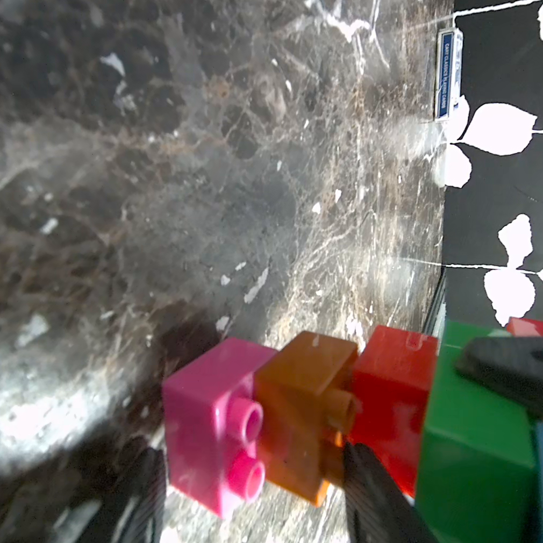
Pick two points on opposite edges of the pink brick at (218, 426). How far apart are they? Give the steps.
Physical size ≈ 2.6 cm
Edges: (165, 421), (260, 431)
Size in the image = √((260 - 165)² + (431 - 421)²) = 96 px
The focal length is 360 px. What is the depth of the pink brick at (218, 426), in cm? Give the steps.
Depth = focal length · physical size / size in the image = 360 · 2.6 / 96 = 9.8 cm
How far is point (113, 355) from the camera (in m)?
0.084
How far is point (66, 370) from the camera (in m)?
0.075
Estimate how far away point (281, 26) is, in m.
0.133
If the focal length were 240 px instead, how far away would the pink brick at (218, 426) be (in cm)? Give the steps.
Depth = focal length · physical size / size in the image = 240 · 2.6 / 96 = 6.5 cm
